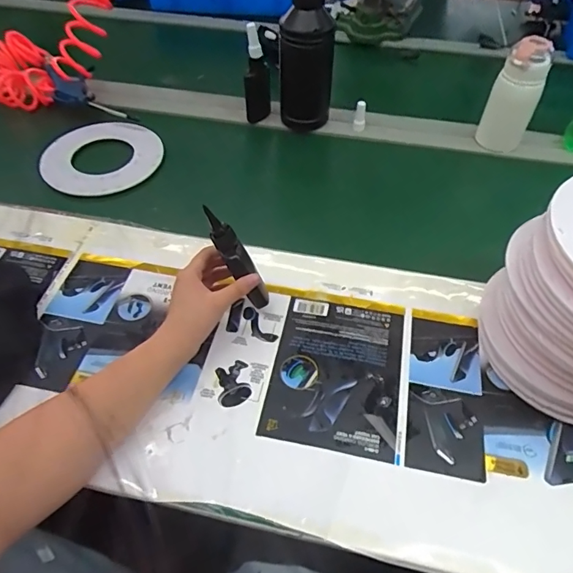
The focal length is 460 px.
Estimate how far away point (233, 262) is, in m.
0.496
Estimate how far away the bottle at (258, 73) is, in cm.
76.5
